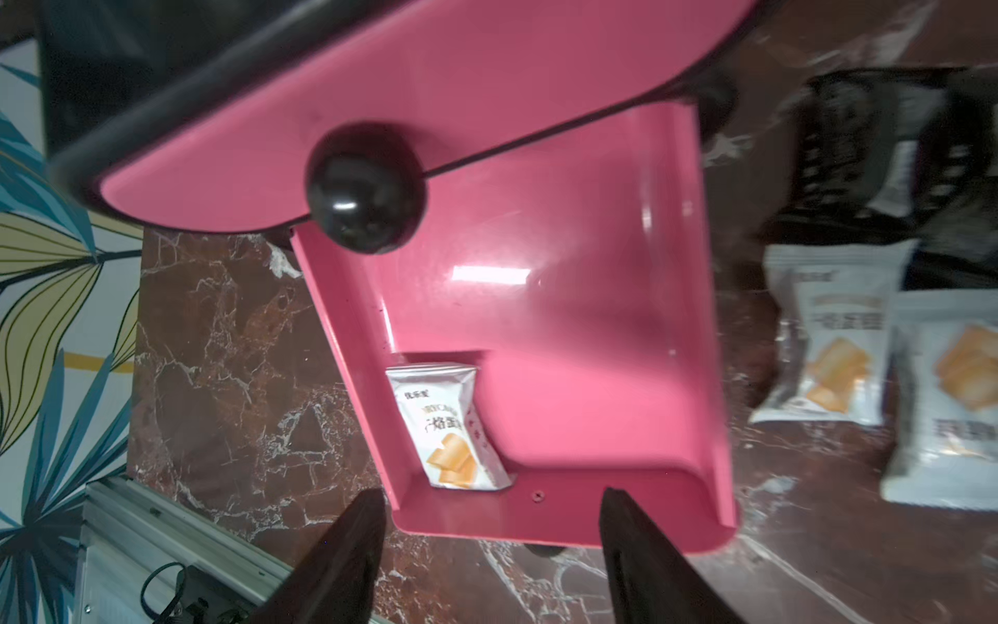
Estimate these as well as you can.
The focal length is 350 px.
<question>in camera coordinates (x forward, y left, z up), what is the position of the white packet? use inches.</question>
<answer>(7.5, 0.8, -2.4)</answer>
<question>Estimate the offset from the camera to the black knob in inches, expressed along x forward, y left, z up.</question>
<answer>(3.2, 1.1, 1.0)</answer>
